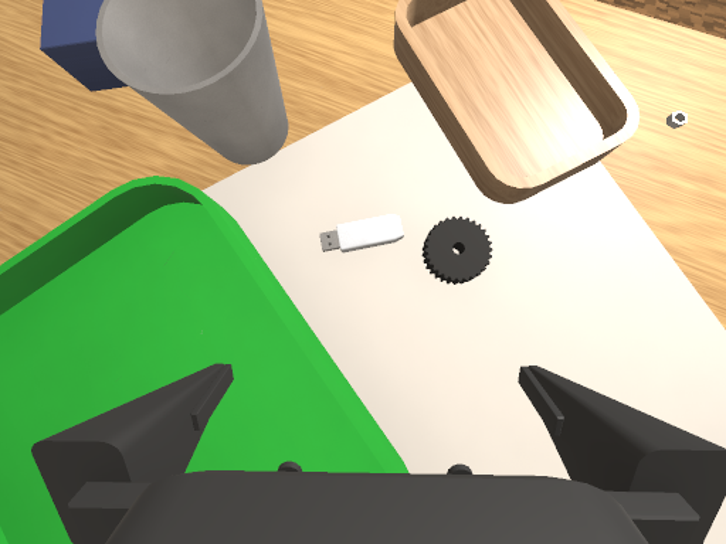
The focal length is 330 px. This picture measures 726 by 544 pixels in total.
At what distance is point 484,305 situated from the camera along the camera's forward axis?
8.38 inches

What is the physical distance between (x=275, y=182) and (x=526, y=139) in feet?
0.58

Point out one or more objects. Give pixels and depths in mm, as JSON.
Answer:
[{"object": "USB stick", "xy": [363, 234], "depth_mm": 215}, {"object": "tray", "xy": [155, 326], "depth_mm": 218}, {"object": "cup", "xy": [193, 55], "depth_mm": 205}, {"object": "gear", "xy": [464, 242], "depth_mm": 204}, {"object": "nut", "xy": [674, 121], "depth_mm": 225}]

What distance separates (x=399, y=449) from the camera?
0.658ft

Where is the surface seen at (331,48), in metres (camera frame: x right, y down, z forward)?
(-0.024, -0.171, 0.254)

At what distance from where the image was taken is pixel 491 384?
0.671 ft

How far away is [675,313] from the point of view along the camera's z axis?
0.677 ft

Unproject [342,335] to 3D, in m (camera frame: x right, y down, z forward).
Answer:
(-0.013, 0.041, 0.214)

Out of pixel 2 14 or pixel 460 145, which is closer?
pixel 460 145

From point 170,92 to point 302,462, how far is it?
20.7 centimetres

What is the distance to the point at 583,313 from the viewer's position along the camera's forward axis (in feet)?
0.69

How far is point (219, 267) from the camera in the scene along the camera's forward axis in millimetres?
223

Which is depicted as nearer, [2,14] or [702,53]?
[702,53]

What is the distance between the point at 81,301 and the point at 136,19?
0.573ft

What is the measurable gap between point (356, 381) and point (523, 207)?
159mm

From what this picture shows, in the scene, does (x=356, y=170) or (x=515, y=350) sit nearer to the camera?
(x=515, y=350)

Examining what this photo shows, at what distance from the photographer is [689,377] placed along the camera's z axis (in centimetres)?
20.0

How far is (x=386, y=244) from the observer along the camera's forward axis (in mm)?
223
